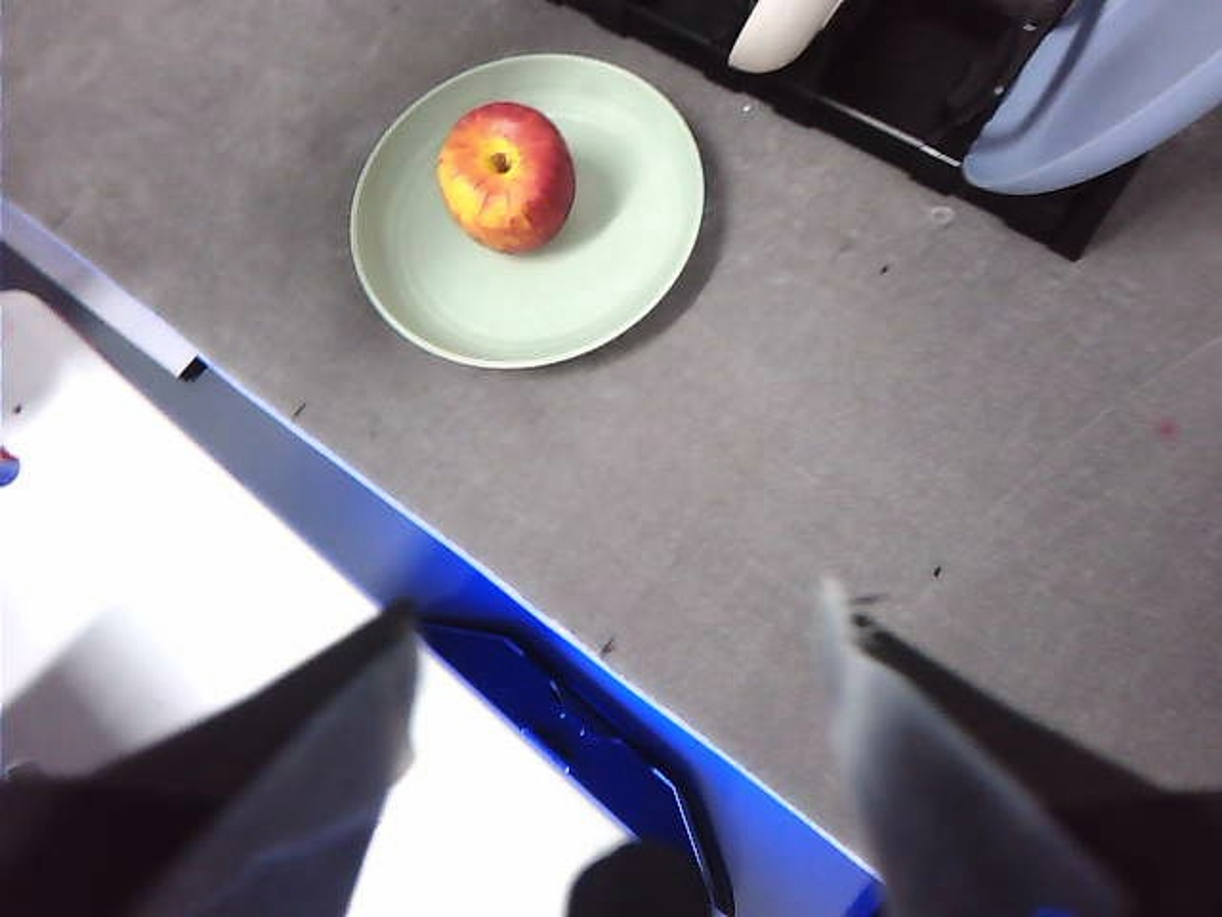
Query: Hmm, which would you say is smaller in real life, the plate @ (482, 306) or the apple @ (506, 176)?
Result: apple
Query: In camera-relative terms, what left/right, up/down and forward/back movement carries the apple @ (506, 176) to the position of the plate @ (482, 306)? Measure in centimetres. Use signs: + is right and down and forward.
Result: (-2.0, +5.8, +4.5)
